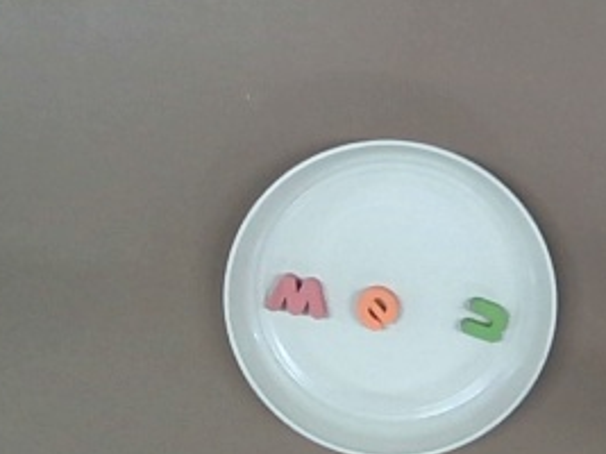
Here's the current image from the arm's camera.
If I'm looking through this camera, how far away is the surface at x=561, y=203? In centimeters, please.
I'd say 51.6 centimeters.
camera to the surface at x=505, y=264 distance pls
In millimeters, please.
Maybe 521 millimeters.
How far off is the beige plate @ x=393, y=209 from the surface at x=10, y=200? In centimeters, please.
Just about 24.1 centimeters.
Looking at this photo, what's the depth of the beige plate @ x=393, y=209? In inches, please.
Approximately 20.9 inches.
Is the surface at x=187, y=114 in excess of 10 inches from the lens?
Yes
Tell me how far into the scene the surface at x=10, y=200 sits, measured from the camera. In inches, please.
It's about 22.9 inches away.
